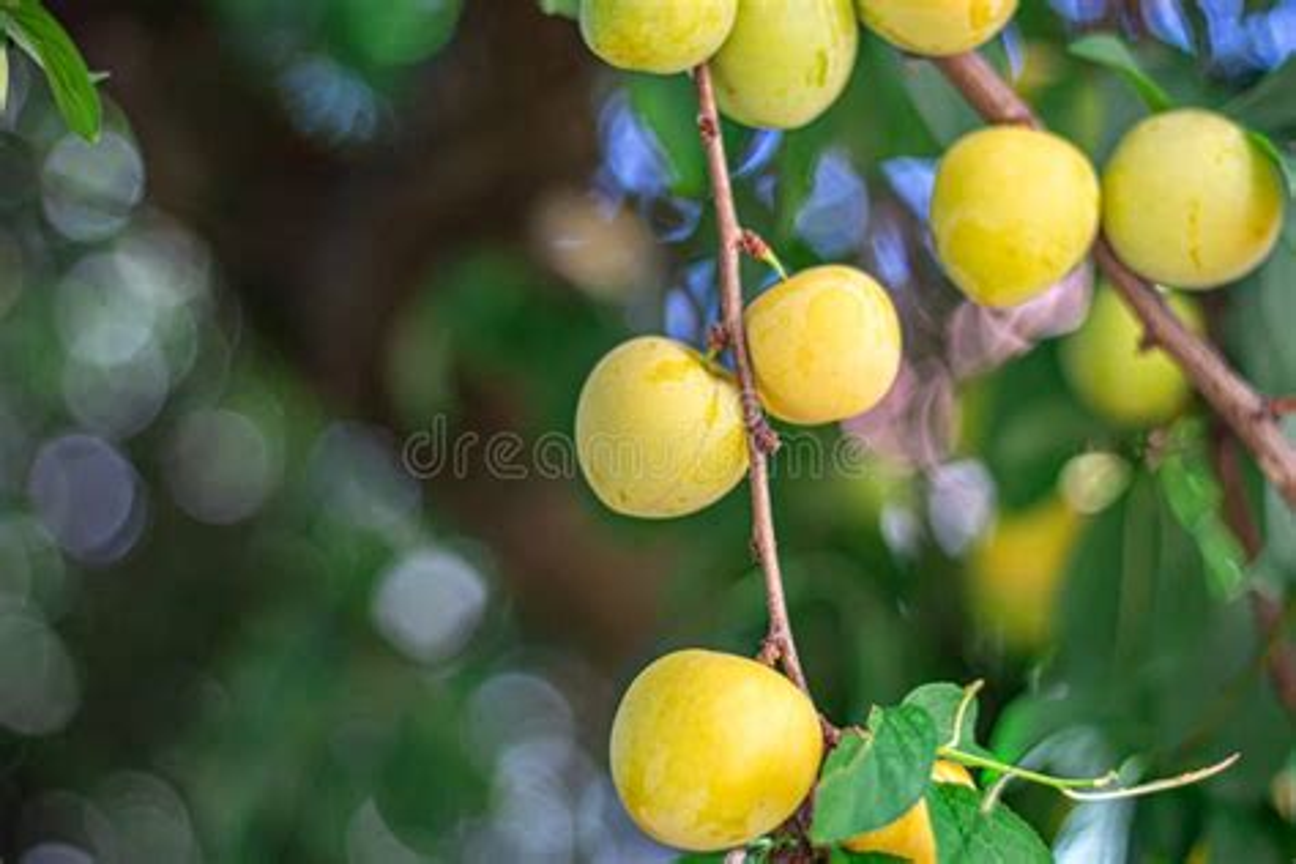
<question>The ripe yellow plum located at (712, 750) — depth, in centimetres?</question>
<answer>37.1 centimetres.</answer>
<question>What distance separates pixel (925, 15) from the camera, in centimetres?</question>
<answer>46.2 centimetres.</answer>
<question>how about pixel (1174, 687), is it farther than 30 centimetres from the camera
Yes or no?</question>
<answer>Yes.</answer>
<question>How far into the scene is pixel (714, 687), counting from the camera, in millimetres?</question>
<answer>374 millimetres.</answer>
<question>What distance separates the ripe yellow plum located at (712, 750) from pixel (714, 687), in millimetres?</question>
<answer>9 millimetres.</answer>
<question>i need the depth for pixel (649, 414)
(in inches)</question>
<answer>15.9 inches.</answer>
